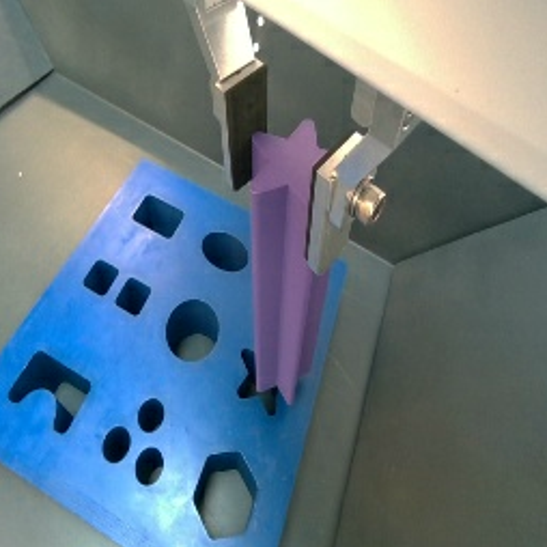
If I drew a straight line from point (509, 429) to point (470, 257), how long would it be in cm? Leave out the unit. 13.5
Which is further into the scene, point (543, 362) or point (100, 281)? point (100, 281)
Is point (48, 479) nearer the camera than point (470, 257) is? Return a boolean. true
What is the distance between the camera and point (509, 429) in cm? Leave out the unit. 22.5
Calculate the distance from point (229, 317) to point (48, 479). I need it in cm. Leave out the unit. 14.9
